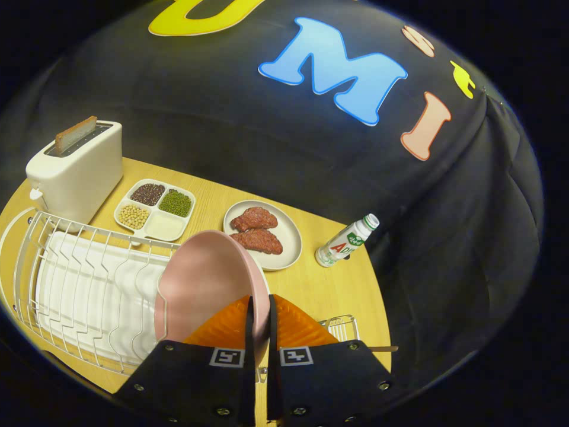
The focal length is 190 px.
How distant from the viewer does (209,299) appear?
0.607 ft

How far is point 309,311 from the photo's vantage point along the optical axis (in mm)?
372

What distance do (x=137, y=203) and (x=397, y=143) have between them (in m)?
0.738

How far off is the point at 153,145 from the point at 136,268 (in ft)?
1.273

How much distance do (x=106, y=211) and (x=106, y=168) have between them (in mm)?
110

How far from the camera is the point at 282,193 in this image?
622 mm

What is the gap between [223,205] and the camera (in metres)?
0.483

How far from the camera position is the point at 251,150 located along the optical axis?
19.57 inches

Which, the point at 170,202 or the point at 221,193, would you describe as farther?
the point at 221,193

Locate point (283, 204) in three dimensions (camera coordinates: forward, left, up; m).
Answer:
(0.637, 0.002, 0.032)

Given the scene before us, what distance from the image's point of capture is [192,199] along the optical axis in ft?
1.386

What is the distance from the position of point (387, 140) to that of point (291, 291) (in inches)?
21.84

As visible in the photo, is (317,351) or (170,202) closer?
(317,351)

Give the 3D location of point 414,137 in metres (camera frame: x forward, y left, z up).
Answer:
(0.489, -0.437, 0.287)

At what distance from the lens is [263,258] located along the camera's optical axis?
1.345 ft

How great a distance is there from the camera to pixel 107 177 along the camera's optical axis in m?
0.277

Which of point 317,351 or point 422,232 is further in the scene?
point 422,232

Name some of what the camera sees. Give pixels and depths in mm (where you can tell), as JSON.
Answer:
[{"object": "dish rack", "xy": [79, 279]}, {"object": "slim handle", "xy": [382, 349]}, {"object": "pink plate", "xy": [204, 284], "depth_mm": 196}, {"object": "wooden table", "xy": [334, 284], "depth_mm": 470}, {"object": "small bottle", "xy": [346, 240], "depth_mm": 430}, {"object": "white toaster", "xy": [76, 175]}]
